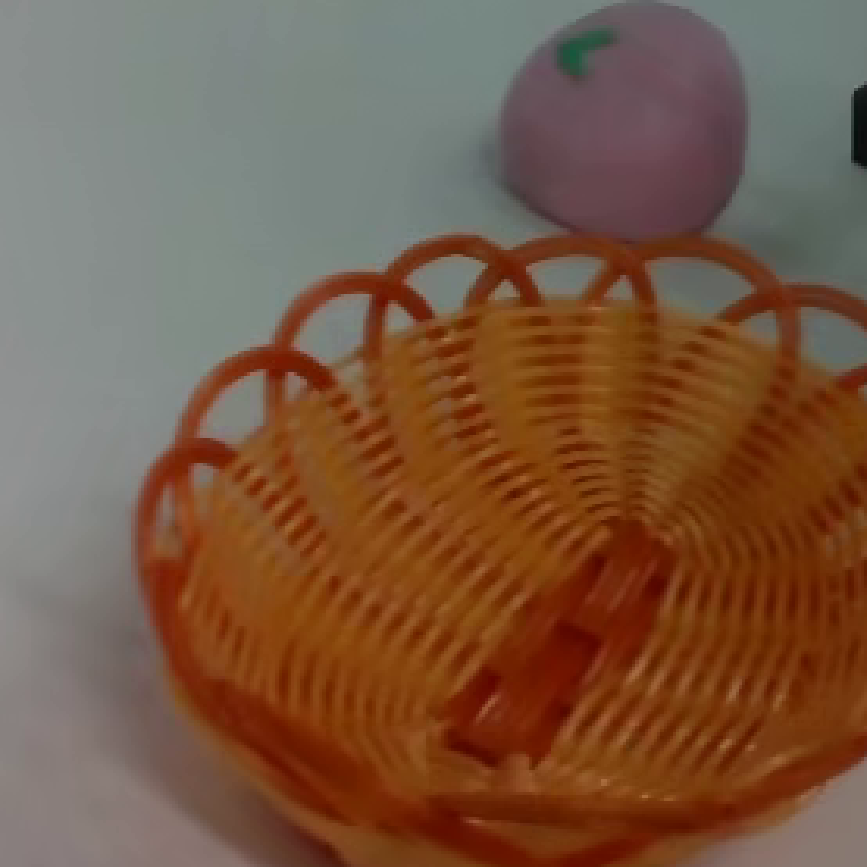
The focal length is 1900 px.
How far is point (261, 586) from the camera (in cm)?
29.1
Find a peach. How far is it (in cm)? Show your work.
Pixel: (621, 117)
Edges: (499, 120), (746, 120)
Span in the image = 746 - 499 = 247 px
Actual span ≈ 6.0 cm
Depth = focal length * actual span / span in the image = 1900 * 6.0 / 247 = 46.2 cm
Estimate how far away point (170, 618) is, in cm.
25.0
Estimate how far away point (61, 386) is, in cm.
36.2
